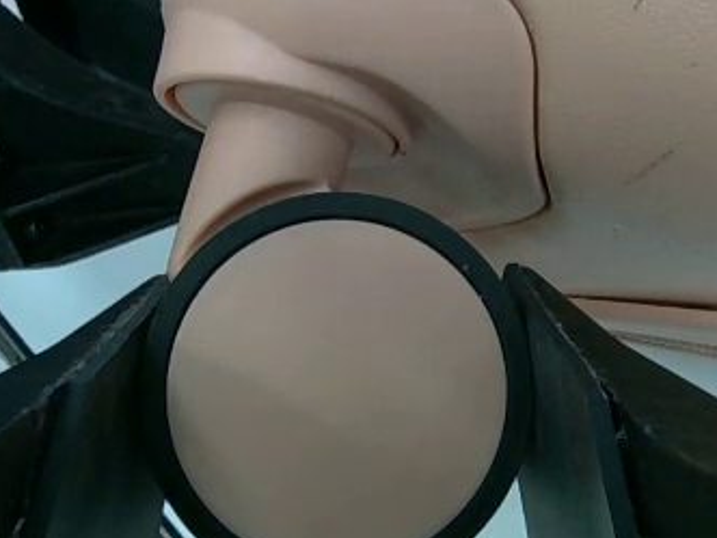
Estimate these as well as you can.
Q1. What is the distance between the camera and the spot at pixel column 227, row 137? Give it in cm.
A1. 12.7 centimeters

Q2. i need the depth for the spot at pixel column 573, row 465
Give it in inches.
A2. 3.7 inches

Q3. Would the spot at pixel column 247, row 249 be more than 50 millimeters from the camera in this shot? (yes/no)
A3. yes

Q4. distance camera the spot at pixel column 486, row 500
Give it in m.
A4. 0.110 meters

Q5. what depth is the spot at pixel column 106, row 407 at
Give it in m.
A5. 0.101 meters

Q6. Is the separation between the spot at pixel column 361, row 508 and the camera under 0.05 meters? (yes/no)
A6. no

